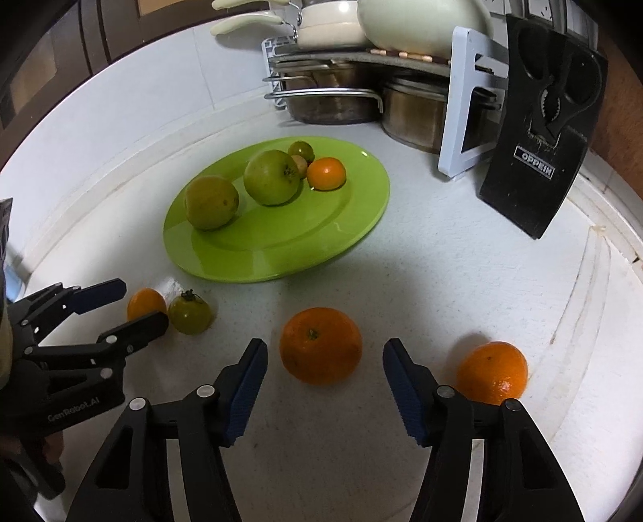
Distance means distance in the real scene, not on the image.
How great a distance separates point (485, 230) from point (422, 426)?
191 mm

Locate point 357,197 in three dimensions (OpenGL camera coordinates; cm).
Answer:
(2.7, 6.6, -20.0)

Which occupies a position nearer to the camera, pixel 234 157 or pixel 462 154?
pixel 462 154

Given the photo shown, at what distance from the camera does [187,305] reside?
0.139 meters

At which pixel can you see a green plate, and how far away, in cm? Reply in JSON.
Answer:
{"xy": [314, 225], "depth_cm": 19.4}

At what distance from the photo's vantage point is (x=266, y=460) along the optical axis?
0.339ft

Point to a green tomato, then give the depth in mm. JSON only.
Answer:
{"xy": [190, 317], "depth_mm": 138}

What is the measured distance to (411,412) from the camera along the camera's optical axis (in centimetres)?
7.2

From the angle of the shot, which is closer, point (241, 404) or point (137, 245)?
point (241, 404)

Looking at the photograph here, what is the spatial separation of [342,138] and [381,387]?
1.037 feet

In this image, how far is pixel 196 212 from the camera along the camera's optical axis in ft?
0.584

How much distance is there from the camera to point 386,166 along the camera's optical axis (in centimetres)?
25.4

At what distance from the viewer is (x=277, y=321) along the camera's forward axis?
154mm

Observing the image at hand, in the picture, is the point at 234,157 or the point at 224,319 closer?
the point at 224,319

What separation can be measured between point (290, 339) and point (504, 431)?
0.098 metres

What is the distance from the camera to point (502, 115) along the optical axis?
0.200 metres

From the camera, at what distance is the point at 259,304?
16.3 centimetres

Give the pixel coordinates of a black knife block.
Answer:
(539, 133)

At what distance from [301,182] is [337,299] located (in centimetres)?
13.4

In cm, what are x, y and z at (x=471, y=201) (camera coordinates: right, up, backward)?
(14.7, 7.5, -21.2)
